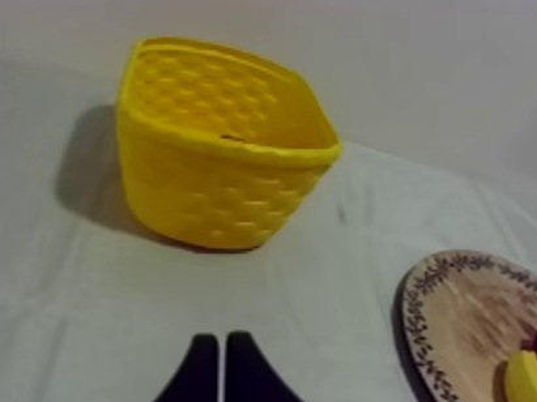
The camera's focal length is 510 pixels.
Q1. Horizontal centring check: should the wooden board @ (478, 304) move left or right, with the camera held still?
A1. left

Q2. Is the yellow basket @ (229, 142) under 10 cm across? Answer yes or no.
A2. No

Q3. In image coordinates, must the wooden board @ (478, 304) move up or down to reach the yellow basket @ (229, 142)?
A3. up

